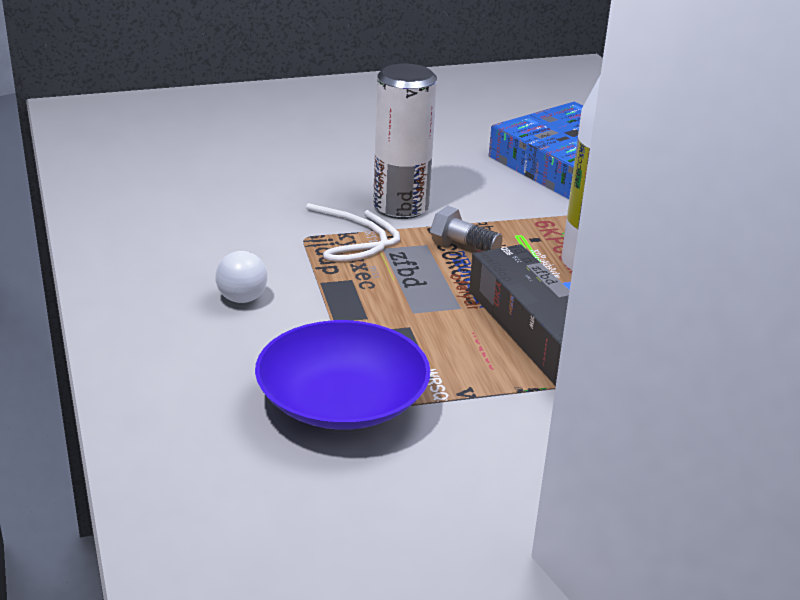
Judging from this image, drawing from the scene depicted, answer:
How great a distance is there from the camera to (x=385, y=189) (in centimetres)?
103.3

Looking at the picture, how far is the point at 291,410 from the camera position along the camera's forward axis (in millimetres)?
750

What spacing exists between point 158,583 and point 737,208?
0.39 m

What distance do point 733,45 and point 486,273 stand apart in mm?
468

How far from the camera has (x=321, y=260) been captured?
974mm

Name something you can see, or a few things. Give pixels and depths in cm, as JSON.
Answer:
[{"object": "bolt", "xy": [462, 231], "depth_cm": 98.6}]

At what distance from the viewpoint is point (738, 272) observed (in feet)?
1.55

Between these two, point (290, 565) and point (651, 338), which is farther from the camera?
point (290, 565)

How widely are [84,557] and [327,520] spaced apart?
96.9 centimetres

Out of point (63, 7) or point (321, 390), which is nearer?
point (321, 390)

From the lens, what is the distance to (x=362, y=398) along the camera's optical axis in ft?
2.63

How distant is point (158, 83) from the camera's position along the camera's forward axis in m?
1.29

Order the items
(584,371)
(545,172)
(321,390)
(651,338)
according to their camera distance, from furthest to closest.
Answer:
(545,172), (321,390), (584,371), (651,338)

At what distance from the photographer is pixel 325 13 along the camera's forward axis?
131.2cm

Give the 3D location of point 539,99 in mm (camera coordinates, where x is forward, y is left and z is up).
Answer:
(1316, -162, 234)

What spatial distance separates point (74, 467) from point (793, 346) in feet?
4.09

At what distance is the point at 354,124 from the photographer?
1.23 m

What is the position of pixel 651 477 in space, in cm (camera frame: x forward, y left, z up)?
(55.9, -12.4, -8.8)
